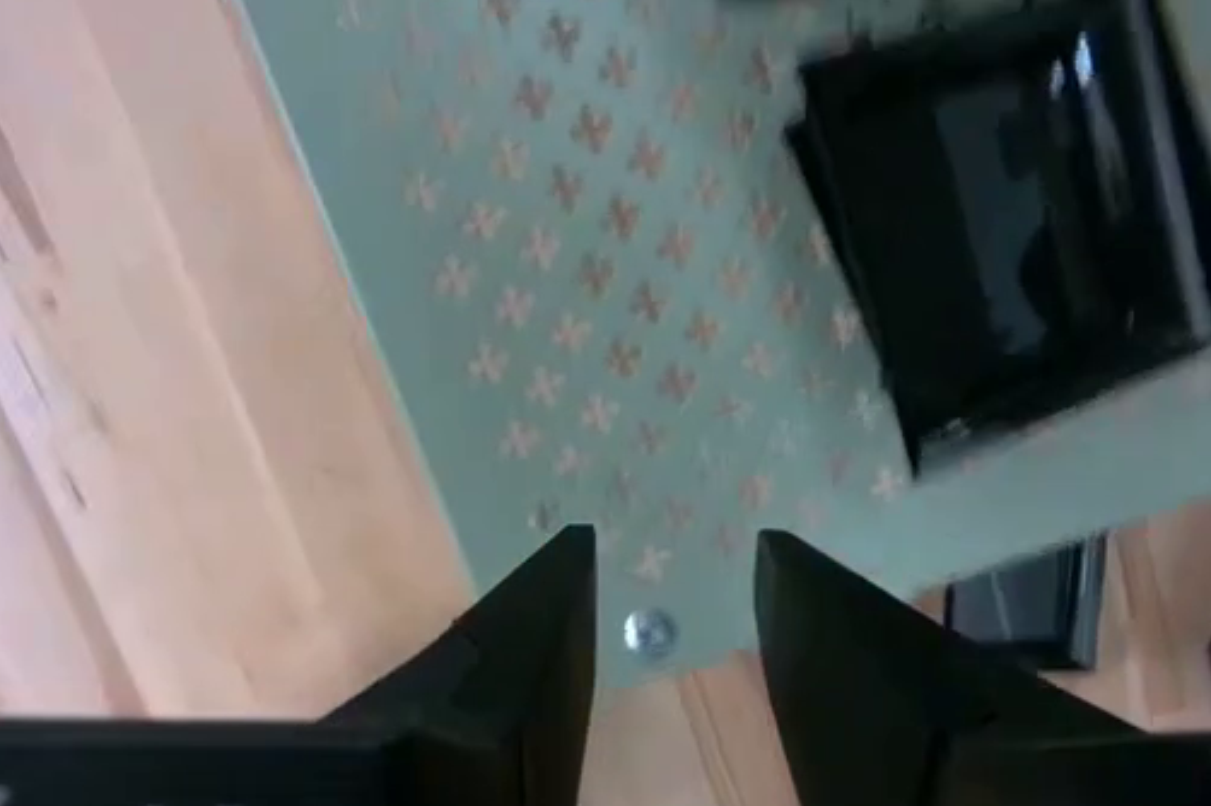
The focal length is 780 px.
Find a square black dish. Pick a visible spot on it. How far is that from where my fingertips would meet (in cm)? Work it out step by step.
Where the fingertips would meet: pixel (690, 571), depth ≈ 11.0 cm
Square black dish: pixel (1002, 148), depth ≈ 12.9 cm
Ahead = object depth − fingertip depth = 12.9 − 11.0 = 1.9 cm
Right of the fingertips ≈ 5.4 cm
Down from the fingertips ≈ -6.6 cm
Distance = √(ahead² + right² + down²) = √(1.9² + 5.4² + (-6.6)²) = 8.7 cm
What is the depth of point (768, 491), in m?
0.150
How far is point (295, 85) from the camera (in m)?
0.134
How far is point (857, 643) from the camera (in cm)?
7.3
